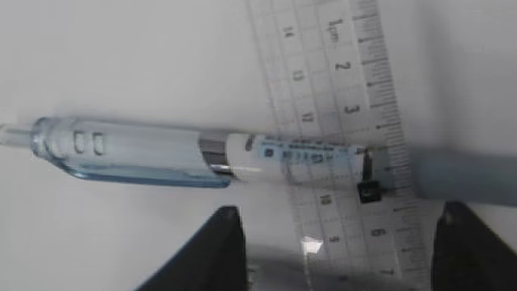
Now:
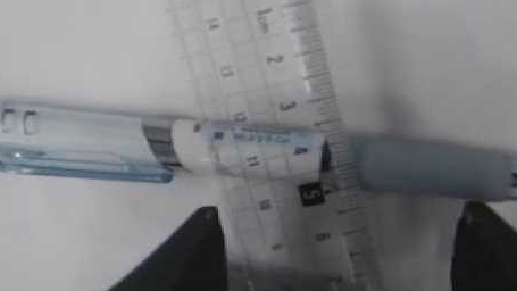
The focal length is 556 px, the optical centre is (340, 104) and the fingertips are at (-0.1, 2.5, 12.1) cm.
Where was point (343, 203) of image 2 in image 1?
[396, 202]
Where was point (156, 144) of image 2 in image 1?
[210, 156]
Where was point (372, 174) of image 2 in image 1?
[425, 179]
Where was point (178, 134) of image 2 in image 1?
[231, 147]
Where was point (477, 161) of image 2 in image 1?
[512, 169]
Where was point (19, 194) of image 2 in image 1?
[96, 201]
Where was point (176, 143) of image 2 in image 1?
[229, 155]
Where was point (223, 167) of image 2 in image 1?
[273, 175]
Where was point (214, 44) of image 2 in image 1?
[288, 50]
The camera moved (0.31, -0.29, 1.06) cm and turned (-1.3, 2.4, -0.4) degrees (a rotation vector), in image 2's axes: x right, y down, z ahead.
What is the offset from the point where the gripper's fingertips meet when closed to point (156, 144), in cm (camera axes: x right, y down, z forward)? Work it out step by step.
Same point in image 1: (210, 156)
Lens distortion: small
Corrected for the turn = (210, 156) rotated by (1.3, -2.4, 0.4) degrees = (185, 143)
Parallax in x = 185 - 156 = 29 px
Pixels from centre = 185 - 340 = -155 px
Depth = (focal length × move right - pixels from centre × move ahead) / parallax = (556 × 0.31 - (-155) × 1.06) / 29 = (172.36 - (-164.3)) / 29 = 336.66 / 29 = 11.6 cm
Right of the camera = (x - centre x) × depth / focal length = (156 - 340) × 11.6 / 556 = -3.8 cm
Down from the camera = (y - centre y) × depth / focal length = (144 - 104) × 11.6 / 556 = 0.8 cm
Offset = (right, down, depth) - fingertips = (-3.8, 0.8, 11.6) - (-0.1, 2.5, 12.1) = (-3.7, -1.7, -0.5) cm
Between the fingers? maybe
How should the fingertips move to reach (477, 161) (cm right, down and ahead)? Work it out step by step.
Same point in image 1: (512, 169)
Lens distortion: small
Corrected for the turn = (512, 169) rotated by (1.3, -2.4, 0.4) degrees = (486, 157)
Parallax in x = 486 - 477 = 9 px, too small to triangulate
Depth ≈ 11.7 cm
Right of the camera = (x - centre x) × depth / focal length = (477 - 340) × 11.7 / 556 = 2.9 cm
Down from the camera = (y - centre y) × depth / focal length = (161 - 104) × 11.7 / 556 = 1.2 cm
Offset = (right, down, depth) - fingertips = (2.9, 1.2, 11.7) - (-0.1, 2.5, 12.1) = (3.0, -1.3, -0.4) cm
Between the fingers? maybe
